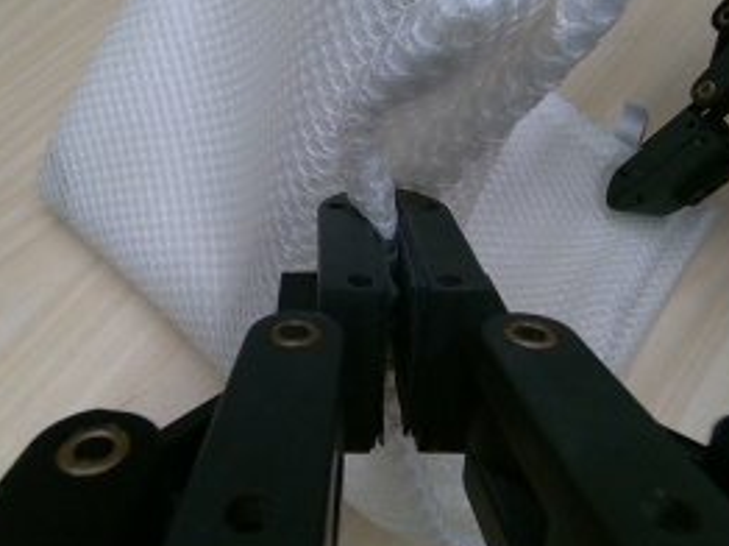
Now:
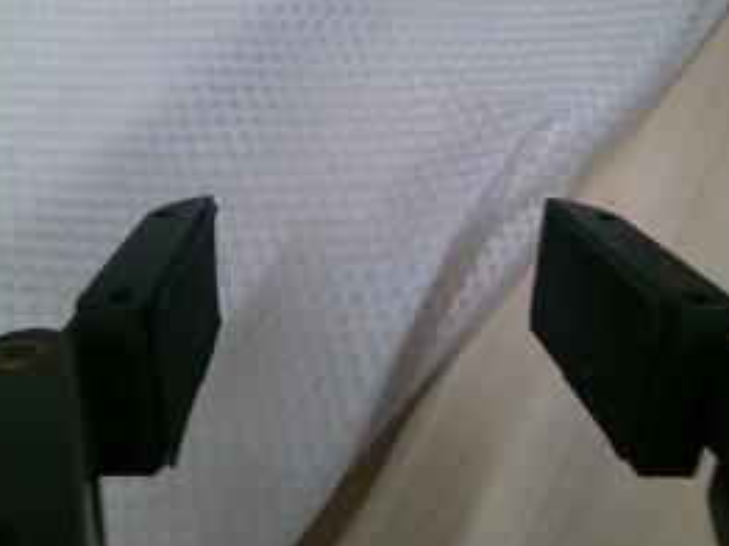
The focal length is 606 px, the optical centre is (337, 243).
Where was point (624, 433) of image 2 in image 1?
on the gripper
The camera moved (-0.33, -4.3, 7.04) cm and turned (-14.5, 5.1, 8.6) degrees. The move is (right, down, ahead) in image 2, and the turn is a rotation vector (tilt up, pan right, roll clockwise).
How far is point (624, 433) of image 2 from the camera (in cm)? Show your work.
In image 1: it moves with the camera, so can't triangulate
Depth ≈ 8.2 cm
